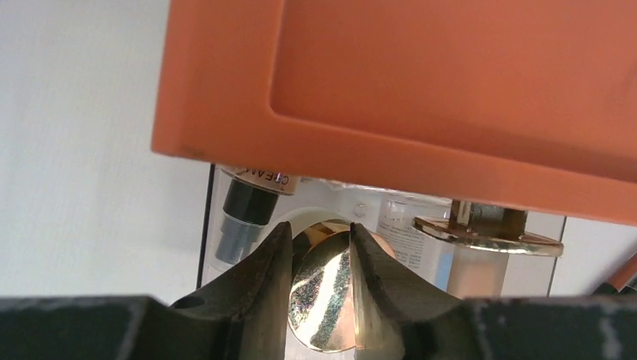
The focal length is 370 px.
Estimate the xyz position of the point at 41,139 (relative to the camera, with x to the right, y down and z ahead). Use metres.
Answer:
(-0.179, -0.026, 0.241)

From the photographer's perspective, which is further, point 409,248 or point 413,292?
point 409,248

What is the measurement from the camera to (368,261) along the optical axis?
10.0 cm

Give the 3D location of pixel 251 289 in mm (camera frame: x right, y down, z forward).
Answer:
(-15, 24, 81)

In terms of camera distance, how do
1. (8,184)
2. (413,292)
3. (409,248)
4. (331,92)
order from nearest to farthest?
(331,92), (413,292), (409,248), (8,184)

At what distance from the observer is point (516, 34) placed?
0.202 feet

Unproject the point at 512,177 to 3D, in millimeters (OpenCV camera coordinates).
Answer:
(32, 0, 60)

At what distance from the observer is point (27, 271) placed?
0.24 metres

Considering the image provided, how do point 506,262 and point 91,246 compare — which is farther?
point 91,246

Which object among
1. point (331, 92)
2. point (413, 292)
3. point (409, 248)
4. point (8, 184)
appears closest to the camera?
point (331, 92)

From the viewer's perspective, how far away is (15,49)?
0.23 meters

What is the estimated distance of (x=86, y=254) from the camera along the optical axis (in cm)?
25.2

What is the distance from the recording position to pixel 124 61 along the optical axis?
0.810 feet

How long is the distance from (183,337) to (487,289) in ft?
0.62

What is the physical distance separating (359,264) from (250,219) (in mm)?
75

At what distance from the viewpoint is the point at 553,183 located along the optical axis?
2.45 inches

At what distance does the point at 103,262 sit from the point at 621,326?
287 mm

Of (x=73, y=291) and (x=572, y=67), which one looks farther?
(x=73, y=291)

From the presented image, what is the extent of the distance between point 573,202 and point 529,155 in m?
0.01

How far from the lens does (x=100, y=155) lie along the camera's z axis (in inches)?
9.78

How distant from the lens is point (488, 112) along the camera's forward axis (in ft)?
0.20

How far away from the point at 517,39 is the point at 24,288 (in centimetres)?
31.0
